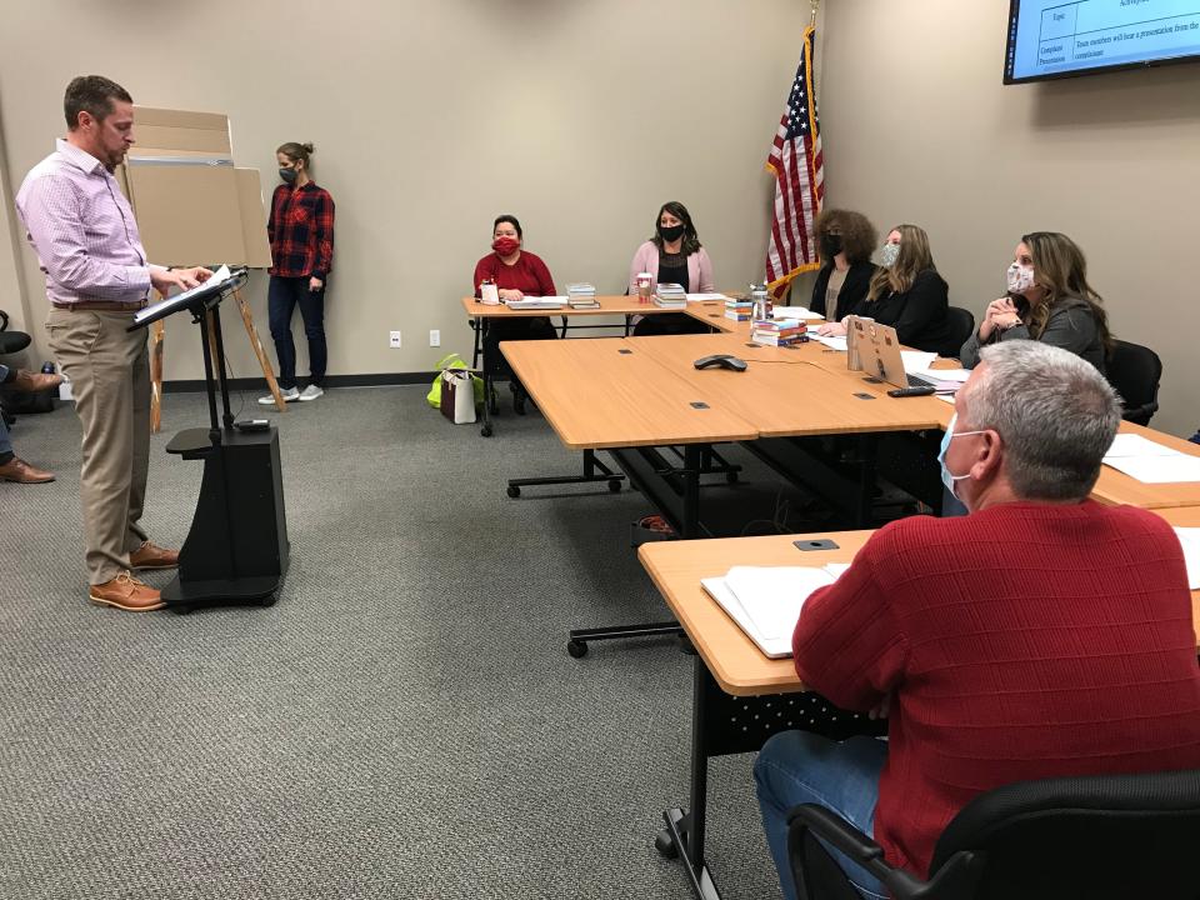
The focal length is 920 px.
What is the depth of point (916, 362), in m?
3.66
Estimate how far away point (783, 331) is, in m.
4.15
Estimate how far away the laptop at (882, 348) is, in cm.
337.9
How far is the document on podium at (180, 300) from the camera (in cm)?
258.0
